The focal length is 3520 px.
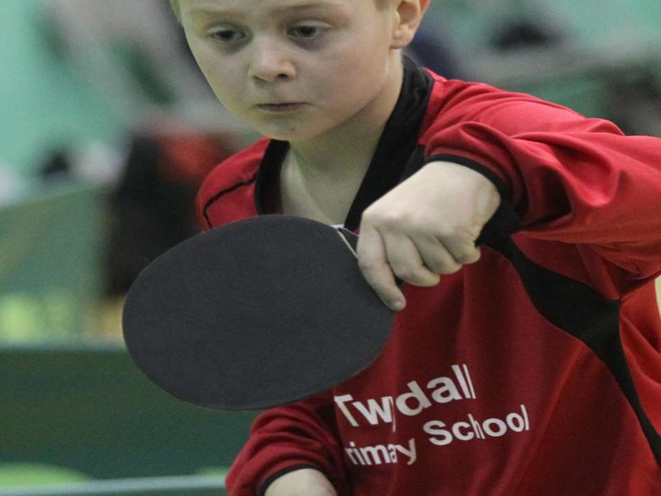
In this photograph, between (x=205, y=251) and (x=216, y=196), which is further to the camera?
(x=216, y=196)

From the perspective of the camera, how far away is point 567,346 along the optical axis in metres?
3.08

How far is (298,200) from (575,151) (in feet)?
2.23

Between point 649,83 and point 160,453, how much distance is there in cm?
1696

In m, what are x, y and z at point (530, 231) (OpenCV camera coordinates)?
(0.15, -0.01, 2.62)

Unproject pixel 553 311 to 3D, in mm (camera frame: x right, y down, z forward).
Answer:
(191, 54, 3015)

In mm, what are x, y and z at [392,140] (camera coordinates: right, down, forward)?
(55, -94, 3104)

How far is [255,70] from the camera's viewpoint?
2.81 m

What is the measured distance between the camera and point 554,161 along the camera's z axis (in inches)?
101

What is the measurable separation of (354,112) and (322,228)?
28 cm

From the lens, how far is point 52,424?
6338mm

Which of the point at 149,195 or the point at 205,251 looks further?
the point at 149,195

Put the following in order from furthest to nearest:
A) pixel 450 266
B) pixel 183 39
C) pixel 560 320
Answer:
pixel 183 39, pixel 560 320, pixel 450 266

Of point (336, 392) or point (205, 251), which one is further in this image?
point (336, 392)

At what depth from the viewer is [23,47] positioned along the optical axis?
16.5m

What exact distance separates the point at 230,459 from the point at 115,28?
10885 mm

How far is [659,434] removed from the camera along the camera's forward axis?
319 cm

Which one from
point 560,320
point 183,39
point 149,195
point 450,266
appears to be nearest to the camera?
point 450,266

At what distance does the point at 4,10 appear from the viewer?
16.2 meters

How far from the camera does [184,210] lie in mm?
14753

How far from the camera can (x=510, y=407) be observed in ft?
10.3

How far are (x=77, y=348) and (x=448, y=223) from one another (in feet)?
12.8

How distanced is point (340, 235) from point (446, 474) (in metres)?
0.56
